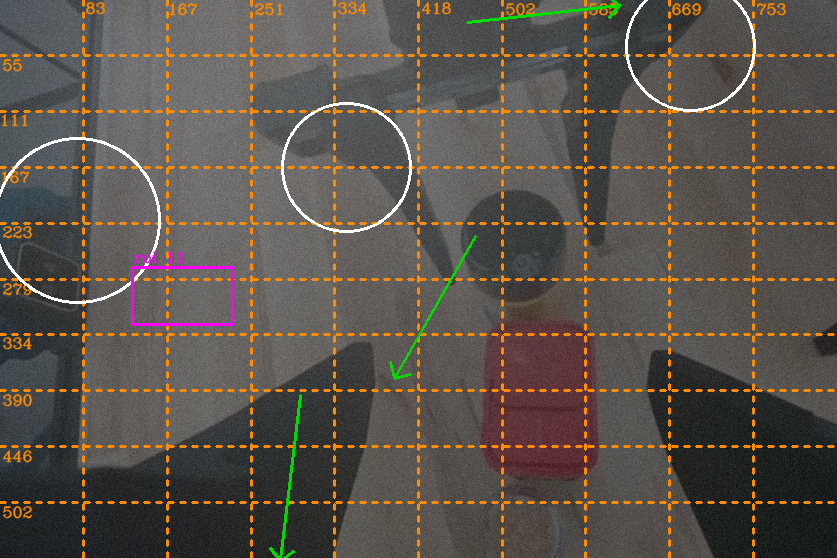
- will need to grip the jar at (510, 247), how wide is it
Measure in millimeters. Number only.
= 41
